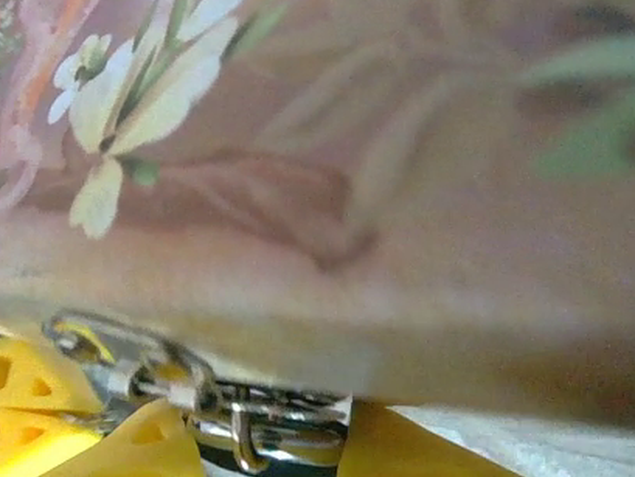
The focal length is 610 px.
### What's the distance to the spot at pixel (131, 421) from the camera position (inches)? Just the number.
3.3

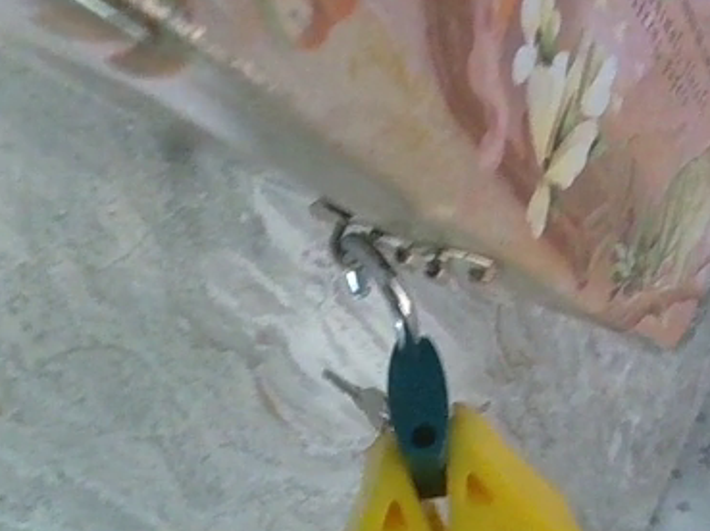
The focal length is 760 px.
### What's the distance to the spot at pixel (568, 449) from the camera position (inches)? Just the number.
17.5

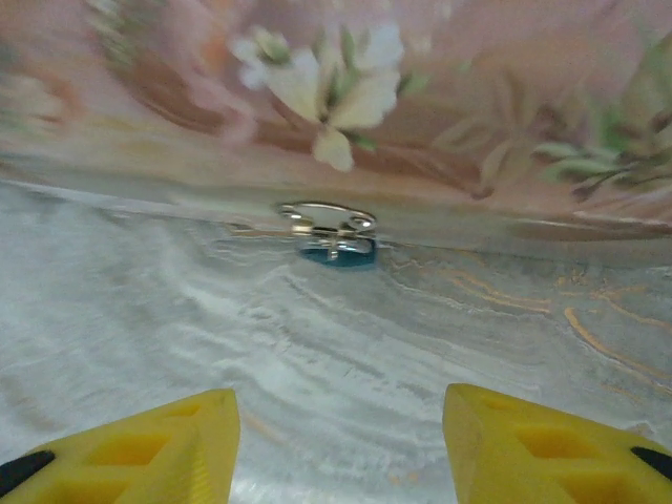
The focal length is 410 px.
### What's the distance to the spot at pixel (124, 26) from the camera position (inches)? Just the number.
3.5

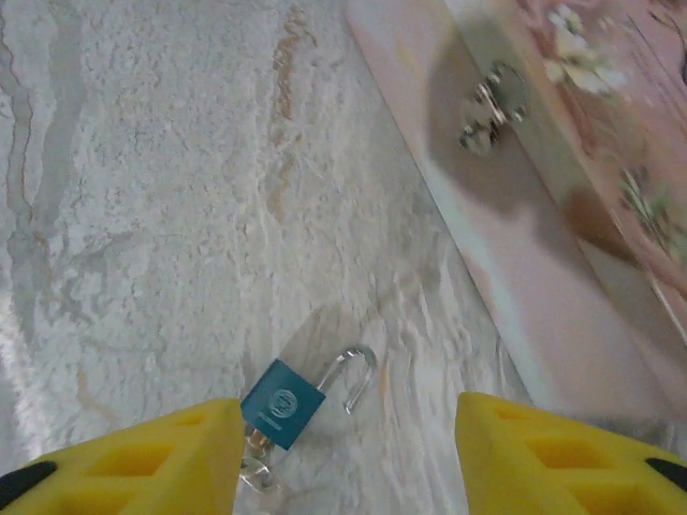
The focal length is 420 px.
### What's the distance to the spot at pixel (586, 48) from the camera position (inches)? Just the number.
5.5

